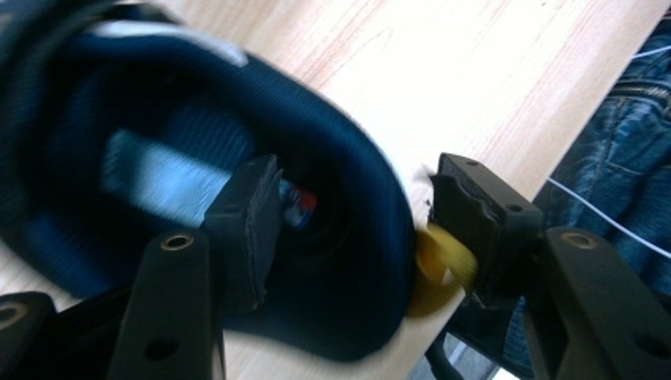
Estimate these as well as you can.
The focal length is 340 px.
**Question:** For this image, is the camera closer to point (420, 347) or not, when compared with point (62, 170)?
a: Yes
b: No
**Answer:** b: No

**Question:** Find the real distance, not the image one, between point (404, 265) and point (62, 170).
a: 41.4 cm
b: 23.8 cm
c: 13.7 cm
d: 72.1 cm
**Answer:** c: 13.7 cm

**Question:** Okay, point (515, 91) versus point (404, 265): which one's closer to the camera?
a: point (404, 265)
b: point (515, 91)
**Answer:** a: point (404, 265)

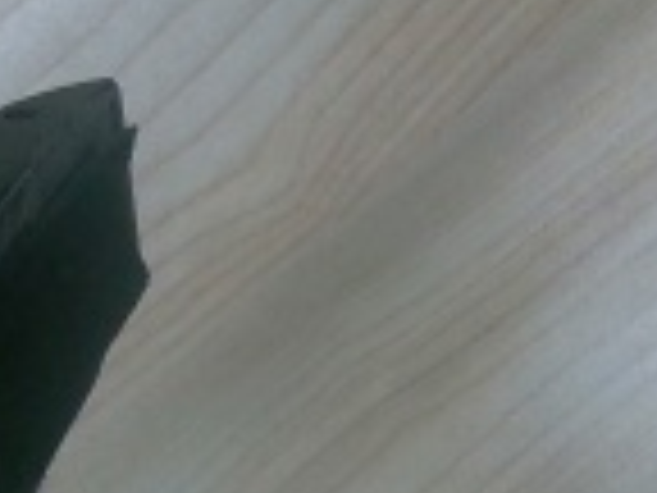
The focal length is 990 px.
**Question:** Find the real distance, not the image one, between point (495, 2) and point (467, 43). Measure in cm.
**Answer:** 1.0 cm

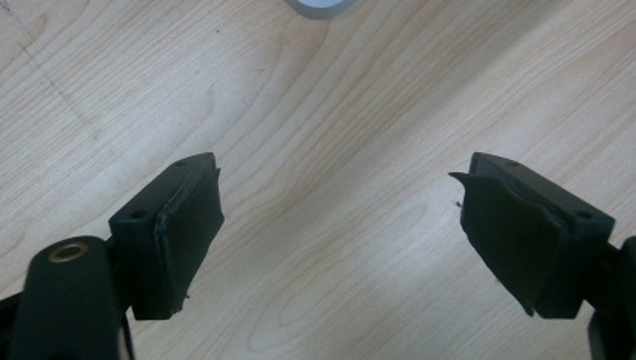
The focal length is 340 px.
**Question:** Find the real distance, not the image one, between point (613, 154) and point (110, 142).
a: 9.1 cm
b: 29.4 cm
c: 16.3 cm
d: 5.0 cm
**Answer:** b: 29.4 cm

